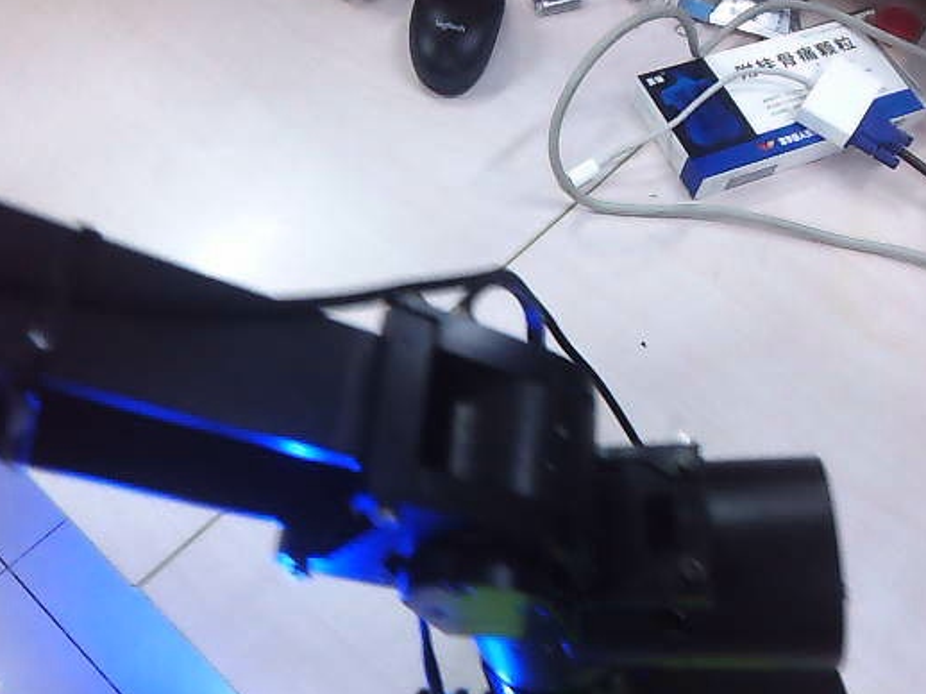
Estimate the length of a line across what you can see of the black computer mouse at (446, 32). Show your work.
Real size ≈ 5.8 cm
Edges: (410, 23), (494, 44)
Size in the image = √((494 - 410)² + (44 - 23)²) = 87 px
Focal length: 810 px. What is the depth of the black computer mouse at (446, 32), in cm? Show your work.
Distance = focal length · real size / size in the image = 810 · 5.8 / 87 = 54.0 cm
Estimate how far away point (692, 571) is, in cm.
20.1
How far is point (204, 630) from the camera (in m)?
0.399
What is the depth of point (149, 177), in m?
0.515
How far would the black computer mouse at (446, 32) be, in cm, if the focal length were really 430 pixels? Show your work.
Distance = focal length · real size / size in the image = 430 · 5.8 / 87 = 28.7 cm
